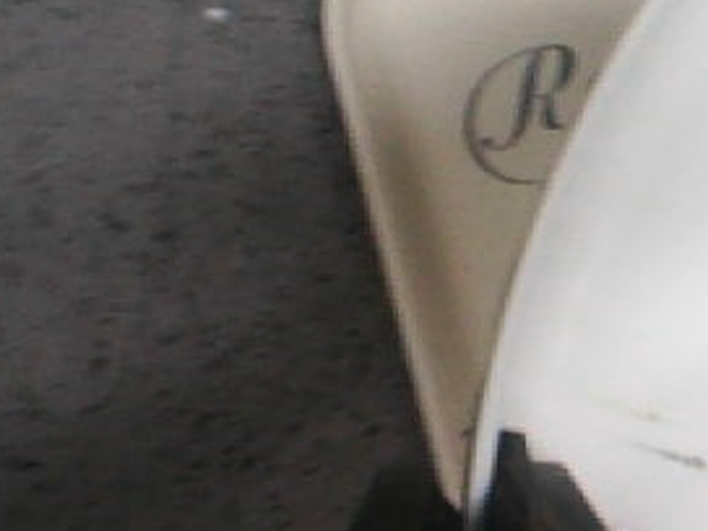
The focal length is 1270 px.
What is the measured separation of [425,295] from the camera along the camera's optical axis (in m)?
0.27

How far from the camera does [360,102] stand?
0.907ft

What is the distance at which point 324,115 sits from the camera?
27.9 cm

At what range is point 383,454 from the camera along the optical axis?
0.26 m

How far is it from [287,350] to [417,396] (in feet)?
0.09

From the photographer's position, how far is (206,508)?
25.1cm

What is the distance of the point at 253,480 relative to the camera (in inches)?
9.99

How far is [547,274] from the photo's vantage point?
0.446 feet

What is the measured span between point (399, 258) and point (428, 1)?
6.3 centimetres

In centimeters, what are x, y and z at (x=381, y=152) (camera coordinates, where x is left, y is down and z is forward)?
(-0.6, -2.4, 27.6)

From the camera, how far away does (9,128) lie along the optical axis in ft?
0.88

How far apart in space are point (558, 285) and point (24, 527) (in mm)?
144

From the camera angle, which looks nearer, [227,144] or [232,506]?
[232,506]

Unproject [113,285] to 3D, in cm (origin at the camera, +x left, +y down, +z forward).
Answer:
(4.8, 0.4, 26.1)

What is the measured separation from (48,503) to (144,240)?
5.5cm

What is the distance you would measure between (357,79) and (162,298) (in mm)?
63

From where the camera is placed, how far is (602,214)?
137 millimetres

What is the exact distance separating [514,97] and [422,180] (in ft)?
0.10

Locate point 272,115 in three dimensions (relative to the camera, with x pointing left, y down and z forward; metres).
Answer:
(0.018, -0.032, 0.277)
